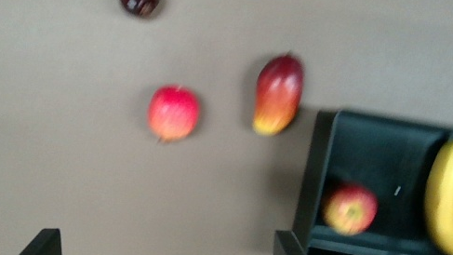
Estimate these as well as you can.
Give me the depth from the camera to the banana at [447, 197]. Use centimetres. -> 53.2 centimetres
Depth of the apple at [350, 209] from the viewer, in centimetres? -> 50.9 centimetres
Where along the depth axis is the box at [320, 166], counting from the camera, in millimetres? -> 497 millimetres
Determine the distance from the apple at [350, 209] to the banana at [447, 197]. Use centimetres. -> 15.9 centimetres
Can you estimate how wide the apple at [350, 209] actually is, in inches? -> 2.7 inches
